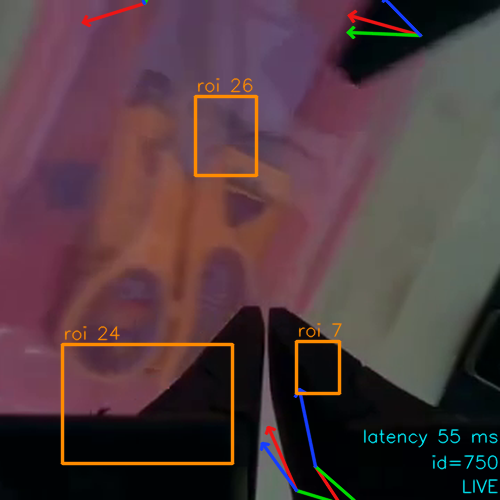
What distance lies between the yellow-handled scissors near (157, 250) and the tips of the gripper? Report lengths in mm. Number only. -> 114
